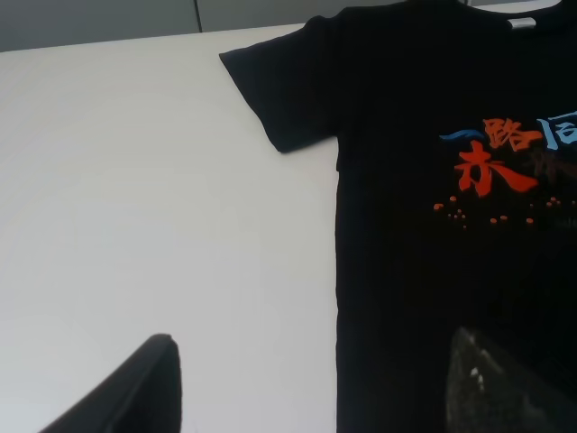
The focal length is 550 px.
(1) How far does the camera sit from the table at (136, 179), in cm?
Solution: ~51.2 cm
(2) Estimate the distance from the camera to the spot at pixel (556, 257). Give it in cm.
Solution: ~44.0 cm
(3) I'd like the distance from the camera to the spot at pixel (166, 99). Give it in cm.
Solution: ~58.3 cm
(4) Need to know how much deeper the spot at pixel (398, 72) is than the spot at pixel (208, 262). Give it in cm.
Solution: ~14.4 cm
(5) Find the depth of the spot at pixel (498, 40). Give it in cm.
Solution: ~63.4 cm
(6) If I'm looking through this camera, how far away is the spot at pixel (472, 31), in cm?
Solution: ~64.5 cm
(7) Roughly how far is the table at (136, 179) from the spot at pixel (556, 257) in the actual scene, in cm?
Solution: ~36.9 cm
